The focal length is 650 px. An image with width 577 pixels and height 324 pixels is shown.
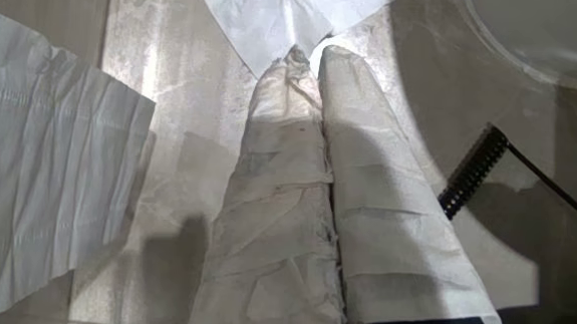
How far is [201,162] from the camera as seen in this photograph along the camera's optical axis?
690mm

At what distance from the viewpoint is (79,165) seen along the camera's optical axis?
12.37 inches

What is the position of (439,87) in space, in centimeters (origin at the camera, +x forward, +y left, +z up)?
(69.6, -15.9, 8.0)

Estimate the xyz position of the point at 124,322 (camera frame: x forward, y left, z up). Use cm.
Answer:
(68.2, 17.7, -17.0)

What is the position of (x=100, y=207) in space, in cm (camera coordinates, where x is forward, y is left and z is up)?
(36.6, 11.0, -2.6)

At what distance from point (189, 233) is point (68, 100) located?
1.377ft

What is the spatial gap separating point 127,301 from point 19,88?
0.496m

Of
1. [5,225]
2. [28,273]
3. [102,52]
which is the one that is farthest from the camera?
[102,52]

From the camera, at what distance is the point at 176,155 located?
0.688 m

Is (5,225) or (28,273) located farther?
(28,273)

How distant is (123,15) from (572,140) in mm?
507

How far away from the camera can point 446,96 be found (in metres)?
0.697

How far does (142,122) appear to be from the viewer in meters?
0.434

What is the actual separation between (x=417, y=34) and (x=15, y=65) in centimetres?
54.3

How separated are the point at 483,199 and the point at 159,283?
357mm

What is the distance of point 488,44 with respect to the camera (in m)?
0.700

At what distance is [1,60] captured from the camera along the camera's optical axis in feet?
0.677

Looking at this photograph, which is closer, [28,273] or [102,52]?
[28,273]

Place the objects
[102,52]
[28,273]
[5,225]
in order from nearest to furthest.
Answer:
[5,225], [28,273], [102,52]

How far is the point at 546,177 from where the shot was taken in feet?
2.300

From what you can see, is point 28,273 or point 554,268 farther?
point 554,268

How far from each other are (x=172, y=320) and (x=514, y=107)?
432mm

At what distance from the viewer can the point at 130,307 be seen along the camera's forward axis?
2.240 ft
